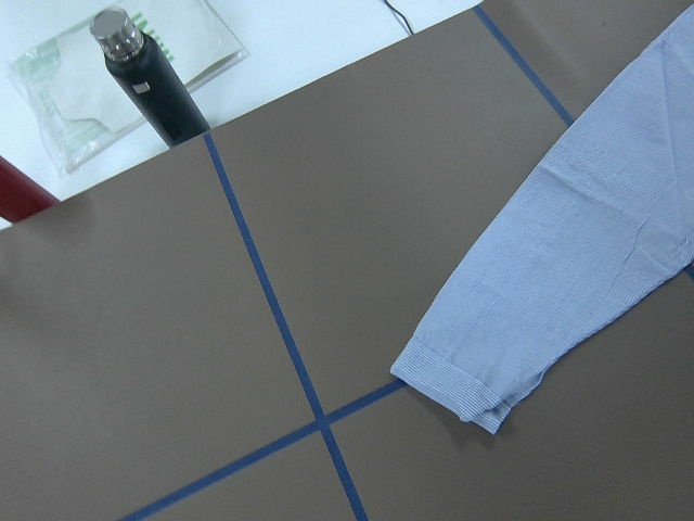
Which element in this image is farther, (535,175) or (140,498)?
(535,175)

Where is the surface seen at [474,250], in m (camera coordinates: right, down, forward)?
(0.139, -0.015, 0.553)

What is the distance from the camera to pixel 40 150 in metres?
0.762

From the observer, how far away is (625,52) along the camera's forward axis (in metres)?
0.628

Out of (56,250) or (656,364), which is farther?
(56,250)

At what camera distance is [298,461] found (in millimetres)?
491

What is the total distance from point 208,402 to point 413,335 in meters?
0.226

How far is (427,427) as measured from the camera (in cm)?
48.6

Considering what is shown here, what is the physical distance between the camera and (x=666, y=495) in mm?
431

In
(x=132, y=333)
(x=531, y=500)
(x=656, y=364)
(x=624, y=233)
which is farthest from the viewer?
(x=132, y=333)

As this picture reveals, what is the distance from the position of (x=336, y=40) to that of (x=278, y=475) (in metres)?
0.602

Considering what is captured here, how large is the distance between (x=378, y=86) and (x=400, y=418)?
42.3cm

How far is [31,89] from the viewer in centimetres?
82.4

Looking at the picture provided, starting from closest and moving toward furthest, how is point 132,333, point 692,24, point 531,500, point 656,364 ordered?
point 531,500 < point 656,364 < point 132,333 < point 692,24

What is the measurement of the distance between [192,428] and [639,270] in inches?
19.18

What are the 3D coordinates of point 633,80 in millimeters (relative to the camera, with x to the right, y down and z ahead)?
(347, -221, 609)

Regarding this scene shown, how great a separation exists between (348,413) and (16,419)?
0.371 m

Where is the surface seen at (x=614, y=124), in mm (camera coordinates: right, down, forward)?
(313, -163, 590)

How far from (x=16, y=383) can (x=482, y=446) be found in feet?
1.690

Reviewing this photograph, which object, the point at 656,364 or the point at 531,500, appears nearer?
the point at 531,500

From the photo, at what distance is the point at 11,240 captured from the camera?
0.656m

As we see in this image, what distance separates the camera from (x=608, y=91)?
60.8 cm

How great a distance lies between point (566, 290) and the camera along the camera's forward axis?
51.7 cm
